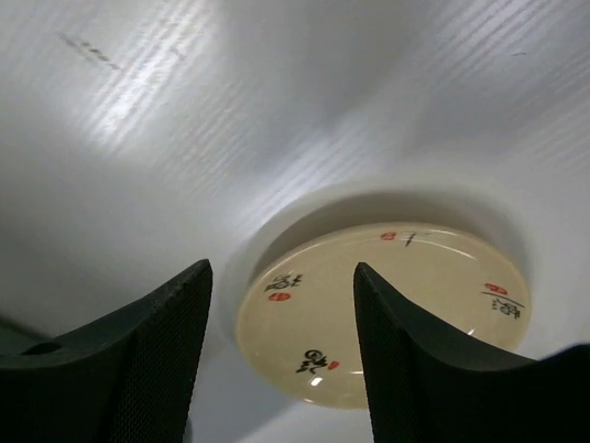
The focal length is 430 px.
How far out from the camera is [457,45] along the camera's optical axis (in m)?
0.149

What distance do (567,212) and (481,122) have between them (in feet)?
0.223

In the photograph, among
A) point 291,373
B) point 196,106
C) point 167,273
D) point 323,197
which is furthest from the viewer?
point 291,373

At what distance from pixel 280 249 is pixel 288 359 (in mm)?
82

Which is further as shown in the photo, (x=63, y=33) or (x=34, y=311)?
(x=34, y=311)

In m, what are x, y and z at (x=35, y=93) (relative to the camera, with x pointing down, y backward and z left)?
(-0.048, -0.159, 0.096)

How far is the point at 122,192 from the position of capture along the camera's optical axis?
18.8 cm

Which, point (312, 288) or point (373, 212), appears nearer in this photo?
point (373, 212)

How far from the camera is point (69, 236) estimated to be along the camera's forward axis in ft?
0.667

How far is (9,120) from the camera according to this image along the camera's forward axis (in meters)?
0.166

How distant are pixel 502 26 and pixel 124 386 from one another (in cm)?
15.5

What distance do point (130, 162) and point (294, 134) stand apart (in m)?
0.069

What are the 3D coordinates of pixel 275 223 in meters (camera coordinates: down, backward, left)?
(0.001, -0.199, 0.009)

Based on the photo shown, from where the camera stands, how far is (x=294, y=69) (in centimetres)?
15.5

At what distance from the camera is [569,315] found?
24.2cm

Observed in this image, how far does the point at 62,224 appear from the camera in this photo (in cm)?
19.9

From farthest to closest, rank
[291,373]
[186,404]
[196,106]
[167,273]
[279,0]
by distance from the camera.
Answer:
[291,373] > [167,273] > [196,106] > [279,0] > [186,404]

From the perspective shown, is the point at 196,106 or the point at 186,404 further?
the point at 196,106

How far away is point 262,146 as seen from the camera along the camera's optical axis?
0.571ft

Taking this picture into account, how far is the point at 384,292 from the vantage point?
0.111m

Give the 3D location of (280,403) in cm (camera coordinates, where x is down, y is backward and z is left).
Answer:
(12.7, -30.2, 1.0)

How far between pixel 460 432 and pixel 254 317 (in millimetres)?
178

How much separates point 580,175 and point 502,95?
0.189ft
